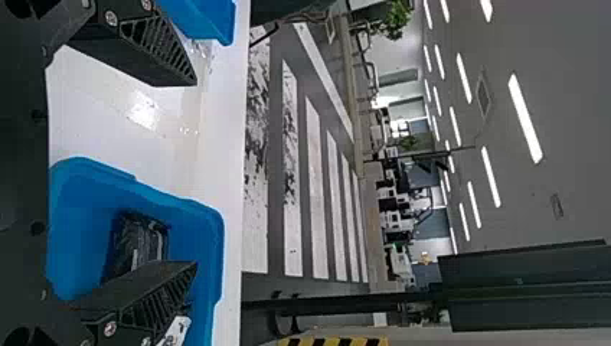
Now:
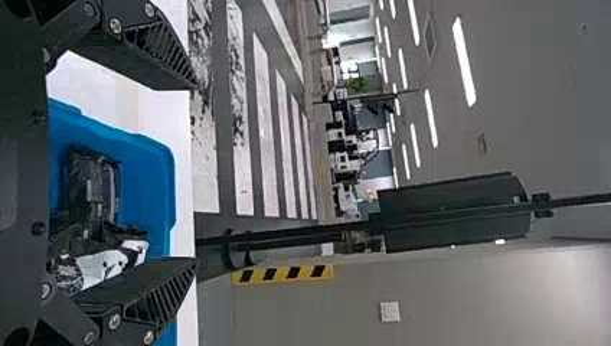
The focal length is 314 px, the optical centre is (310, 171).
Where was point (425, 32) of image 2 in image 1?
[478, 90]
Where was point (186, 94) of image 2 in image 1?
[241, 154]
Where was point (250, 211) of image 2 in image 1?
[298, 272]
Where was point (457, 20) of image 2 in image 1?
[512, 77]
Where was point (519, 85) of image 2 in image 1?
[596, 140]
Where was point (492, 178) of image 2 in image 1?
[579, 246]
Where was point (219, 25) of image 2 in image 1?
[276, 91]
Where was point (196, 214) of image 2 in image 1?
[244, 274]
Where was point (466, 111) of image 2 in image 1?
[531, 168]
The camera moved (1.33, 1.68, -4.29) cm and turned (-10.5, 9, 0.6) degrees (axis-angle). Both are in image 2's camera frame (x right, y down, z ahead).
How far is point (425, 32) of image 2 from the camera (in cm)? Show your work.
In image 1: (478, 90)
Lens distortion: small
Without the rotation = (478, 90) rotated by (10.5, -9, -0.6) degrees = (426, 31)
Disparity in x = 426 − 425 = 1 px, too small to triangulate
Estimated depth ≈ 619.2 cm
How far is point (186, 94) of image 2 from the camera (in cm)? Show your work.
In image 1: (241, 154)
Lens distortion: small
Without the rotation = (241, 154) rotated by (10.5, -9, -0.6) degrees = (184, 94)
Disparity in x = 184 − 186 = -2 px, too small to triangulate
Estimated depth ≈ 69.0 cm
